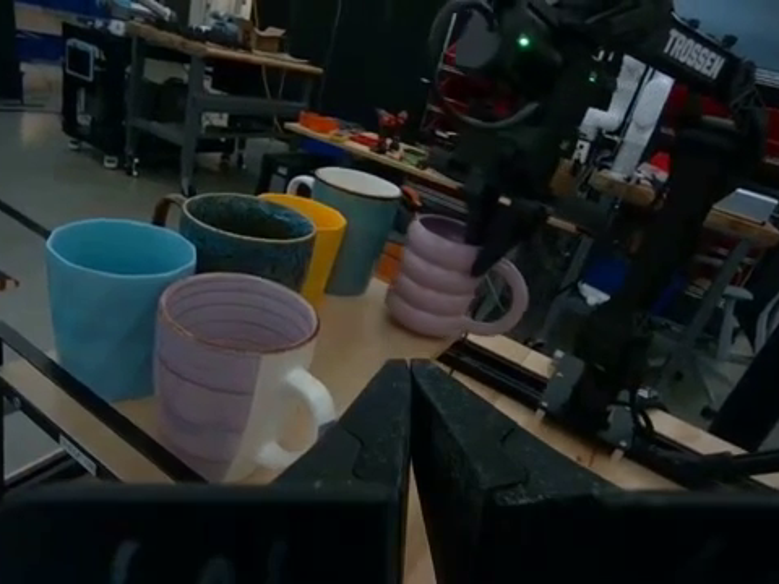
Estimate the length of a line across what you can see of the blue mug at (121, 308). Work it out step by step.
Actual size ~ 12.0 cm
Edges: (121, 219), (121, 398)
Size in the image = 398 - 219 = 179 px
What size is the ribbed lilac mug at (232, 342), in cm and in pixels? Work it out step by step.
Actual size ~ 11.4 cm
Edges: (220, 272), (255, 466)
Size in the image = sqrt((255 - 220)**2 + (466 - 272)**2) = 197 px
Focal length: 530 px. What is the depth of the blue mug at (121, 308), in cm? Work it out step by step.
Depth = focal length * actual size / size in the image = 530 * 12.0 / 179 = 35.5 cm
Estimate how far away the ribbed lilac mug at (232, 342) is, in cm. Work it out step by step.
Depth = focal length * actual size / size in the image = 530 * 11.4 / 197 = 30.7 cm
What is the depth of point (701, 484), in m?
0.67
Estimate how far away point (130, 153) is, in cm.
382.1
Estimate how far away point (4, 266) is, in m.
2.33
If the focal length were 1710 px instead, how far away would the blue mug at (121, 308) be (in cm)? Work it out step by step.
Depth = focal length * actual size / size in the image = 1710 * 12.0 / 179 = 114.6 cm
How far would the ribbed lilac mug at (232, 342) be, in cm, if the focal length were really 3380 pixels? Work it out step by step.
Depth = focal length * actual size / size in the image = 3380 * 11.4 / 197 = 195.6 cm
